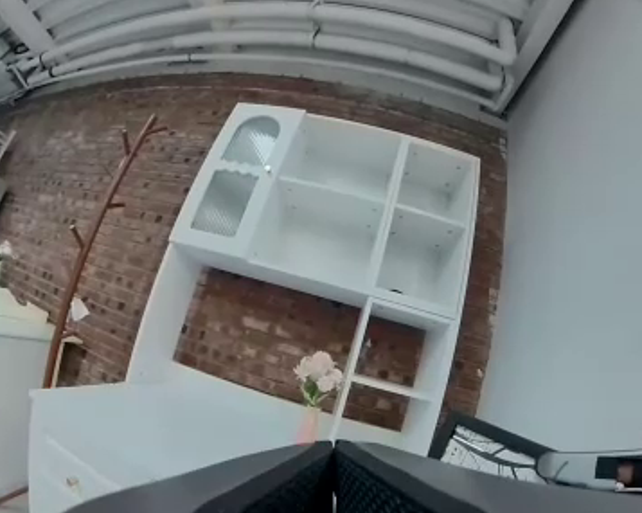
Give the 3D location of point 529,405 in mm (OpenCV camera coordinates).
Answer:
(694, 467, 669)

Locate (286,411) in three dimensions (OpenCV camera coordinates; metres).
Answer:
(-0.133, 0.575, 0.907)

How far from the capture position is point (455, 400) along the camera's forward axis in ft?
3.151

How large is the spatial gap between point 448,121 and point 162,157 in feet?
5.427

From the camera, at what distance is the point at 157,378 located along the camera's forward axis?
90.7 cm

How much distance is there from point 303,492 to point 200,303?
1.215m

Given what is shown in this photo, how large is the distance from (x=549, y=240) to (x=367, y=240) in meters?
0.723

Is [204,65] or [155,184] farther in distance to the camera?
[204,65]

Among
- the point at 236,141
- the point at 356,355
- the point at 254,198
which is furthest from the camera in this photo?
the point at 236,141

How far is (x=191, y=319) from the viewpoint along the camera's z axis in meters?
1.131

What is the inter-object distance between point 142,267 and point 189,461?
3.505 ft

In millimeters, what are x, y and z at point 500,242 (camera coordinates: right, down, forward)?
(874, -96, 1194)

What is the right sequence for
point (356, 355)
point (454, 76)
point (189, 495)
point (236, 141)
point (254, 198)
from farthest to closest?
point (454, 76) → point (236, 141) → point (254, 198) → point (356, 355) → point (189, 495)

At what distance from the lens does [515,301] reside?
971 millimetres

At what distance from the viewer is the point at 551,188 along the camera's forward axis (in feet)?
3.017

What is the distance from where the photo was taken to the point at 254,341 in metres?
1.085

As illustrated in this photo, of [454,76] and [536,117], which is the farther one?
[454,76]

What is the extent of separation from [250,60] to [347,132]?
1.114 m

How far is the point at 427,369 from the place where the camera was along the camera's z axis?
2.776 ft

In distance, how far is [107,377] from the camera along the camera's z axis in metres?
1.054

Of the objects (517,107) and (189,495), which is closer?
(189,495)

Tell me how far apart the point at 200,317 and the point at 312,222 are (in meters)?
0.645

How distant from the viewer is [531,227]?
1003 millimetres
